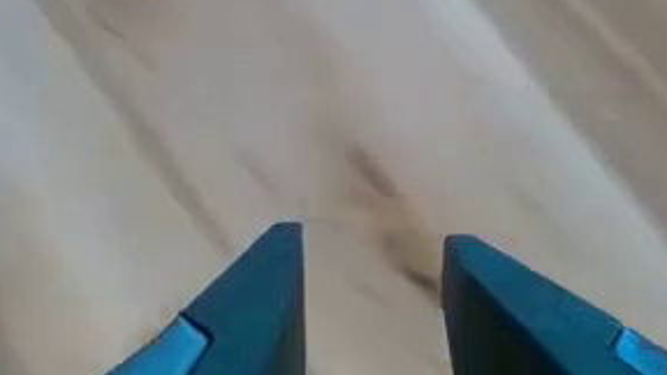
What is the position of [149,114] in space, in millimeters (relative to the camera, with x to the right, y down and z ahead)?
(-52, -21, 209)

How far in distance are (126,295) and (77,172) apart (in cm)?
3.8

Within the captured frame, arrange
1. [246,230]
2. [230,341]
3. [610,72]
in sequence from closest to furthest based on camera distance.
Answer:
[230,341] < [610,72] < [246,230]

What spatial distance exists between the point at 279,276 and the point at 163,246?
0.130 m

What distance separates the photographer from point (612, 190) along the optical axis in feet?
0.589

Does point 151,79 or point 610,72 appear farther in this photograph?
point 151,79

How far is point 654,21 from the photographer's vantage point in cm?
17.4

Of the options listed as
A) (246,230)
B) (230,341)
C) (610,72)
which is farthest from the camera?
(246,230)

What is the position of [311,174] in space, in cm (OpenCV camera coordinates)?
(-0.6, -0.4, 19.8)

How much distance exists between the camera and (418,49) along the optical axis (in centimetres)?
18.9

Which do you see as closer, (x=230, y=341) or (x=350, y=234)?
(x=230, y=341)

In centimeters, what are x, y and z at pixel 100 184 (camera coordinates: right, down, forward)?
(-6.7, -0.1, 21.4)

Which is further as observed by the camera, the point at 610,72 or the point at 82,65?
the point at 82,65

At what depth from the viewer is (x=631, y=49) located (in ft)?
0.576

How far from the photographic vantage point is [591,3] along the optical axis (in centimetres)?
17.7

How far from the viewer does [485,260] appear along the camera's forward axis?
9.5cm

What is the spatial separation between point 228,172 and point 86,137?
1.77 inches

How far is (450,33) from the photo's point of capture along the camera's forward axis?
18.6cm

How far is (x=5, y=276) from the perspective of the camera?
8.86 inches

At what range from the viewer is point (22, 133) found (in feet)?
0.722

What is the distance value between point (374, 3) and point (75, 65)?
0.293 ft

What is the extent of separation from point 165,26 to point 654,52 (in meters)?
0.126

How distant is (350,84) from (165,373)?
0.449ft
